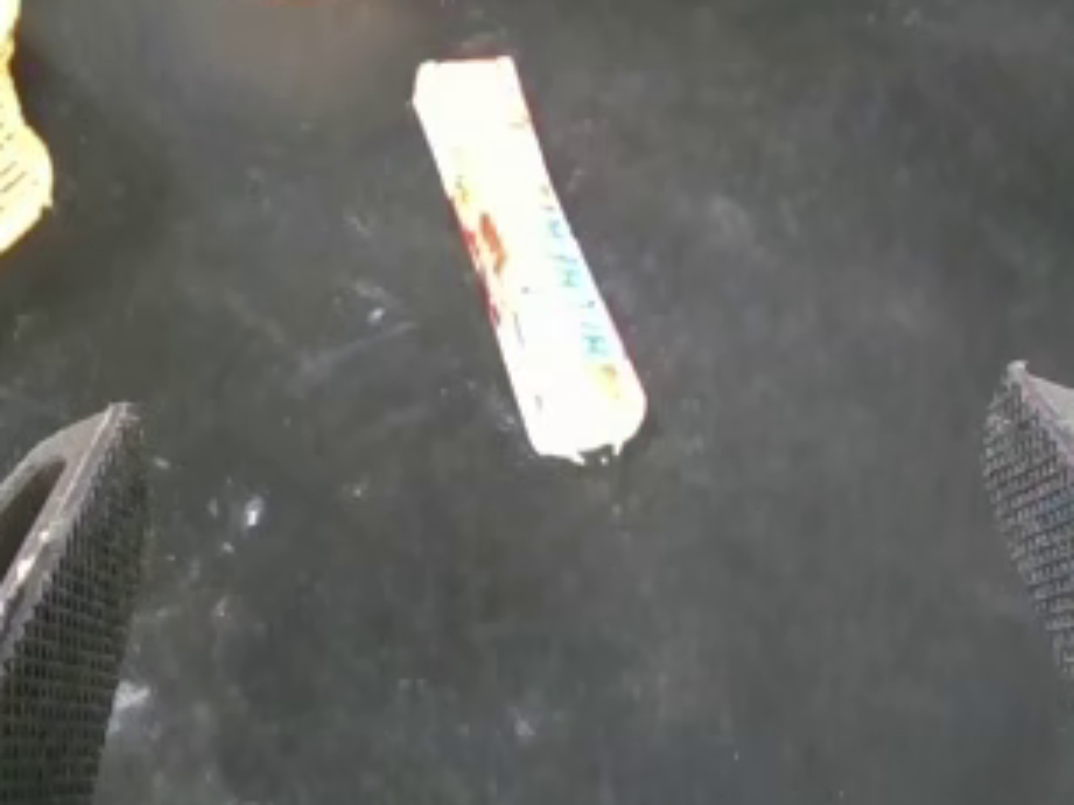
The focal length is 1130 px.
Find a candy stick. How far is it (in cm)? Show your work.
Location: (526, 250)
Opposite edges: (477, 273), (576, 239)
Apparent span = sqrt((576 - 477)**2 + (273 - 239)**2) = 105 px
Actual span ~ 2.9 cm
Distance = focal length * actual span / apparent span = 1130 * 2.9 / 105 = 31.2 cm
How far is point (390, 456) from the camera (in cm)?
30.2
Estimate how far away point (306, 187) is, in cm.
33.7
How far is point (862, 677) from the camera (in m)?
0.294
